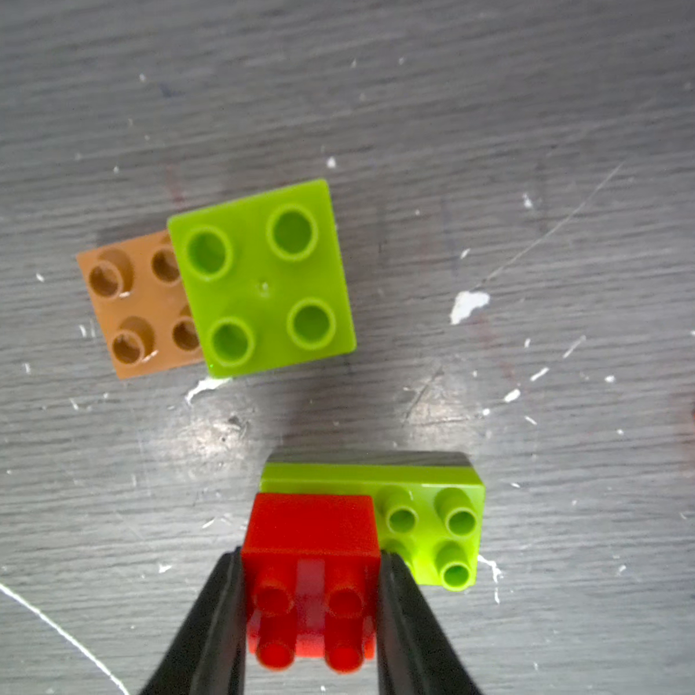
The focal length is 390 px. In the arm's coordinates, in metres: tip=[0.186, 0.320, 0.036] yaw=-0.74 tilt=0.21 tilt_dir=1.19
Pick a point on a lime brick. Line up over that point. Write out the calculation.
Lime brick: at (436, 511)
Where the gripper would land: (327, 571)
Offset right in the image ≈ 0.029 m
Offset up in the image ≈ 0.005 m
Image right, in the arm's axes = (cos(yaw), sin(yaw)) = (cos(-0.74), sin(-0.74)) = (0.738, -0.674)
Image up, in the arm's axes = (-sin(yaw), cos(yaw)) = (0.674, 0.738)
Move = offset right × image right + offset up × image up = 0.029 × (0.738, -0.674) + 0.005 × (0.674, 0.738) = (0.025, -0.016) m
Target = tip + move = (0.186, 0.320) + (0.025, -0.016) = (0.211, 0.304) m
Length of the move = √(0.025² + (-0.016)²) = 0.030 m
Lined up to begin with (within 0.02 m)? 0.030 ≥ 0.02, so no
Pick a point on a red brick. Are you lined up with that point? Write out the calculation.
Red brick: at (311, 523)
Where the gripper would land: (327, 571)
Offset right in the image ≈ -0.004 m
Offset up in the image ≈ 0.010 m
Image right, in the arm's axes = (cos(yaw), sin(yaw)) = (cos(-0.74), sin(-0.74)) = (0.738, -0.674)
Image up, in the arm's axes = (-sin(yaw), cos(yaw)) = (0.674, 0.738)
Move = offset right × image right + offset up × image up = -0.004 × (0.738, -0.674) + 0.010 × (0.674, 0.738) = (0.004, 0.010) m
Target = tip + move = (0.186, 0.320) + (0.004, 0.010) = (0.190, 0.330) m
Length of the move = √(0.004² + 0.010²) = 0.011 m
Lined up (within 0.02 m)? 0.011 < 0.02, so yes
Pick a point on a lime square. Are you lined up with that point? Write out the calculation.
Lime square: at (264, 271)
Where the gripper would land: (327, 571)
Offset right in the image ≈ -0.013 m
Offset up in the image ≈ 0.067 m
Image right, in the arm's axes = (cos(yaw), sin(yaw)) = (cos(-0.74), sin(-0.74)) = (0.738, -0.674)
Image up, in the arm's axes = (-sin(yaw), cos(yaw)) = (0.674, 0.738)
Move = offset right × image right + offset up × image up = -0.013 × (0.738, -0.674) + 0.067 × (0.674, 0.738) = (0.036, 0.058) m
Target = tip + move = (0.186, 0.320) + (0.036, 0.058) = (0.222, 0.378) m
Length of the move = √(0.036² + 0.058²) = 0.068 m
Lined up (within 0.02 m)? 0.068 ≥ 0.02, so no
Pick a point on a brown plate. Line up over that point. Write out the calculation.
Brown plate: at (129, 313)
Where the gripper would land: (327, 571)
Offset right in the image ≈ -0.051 m
Offset up in the image ≈ 0.055 m
Image right, in the arm's axes = (cos(yaw), sin(yaw)) = (cos(-0.74), sin(-0.74)) = (0.738, -0.674)
Image up, in the arm's axes = (-sin(yaw), cos(yaw)) = (0.674, 0.738)
Move = offset right × image right + offset up × image up = -0.051 × (0.738, -0.674) + 0.055 × (0.674, 0.738) = (-0.001, 0.075) m
Target = tip + move = (0.186, 0.320) + (-0.001, 0.075) = (0.185, 0.395) m
Length of the move = √((-0.001)² + 0.075²) = 0.075 m
Lined up to begin with (within 0.02 m)? 0.075 ≥ 0.02, so no
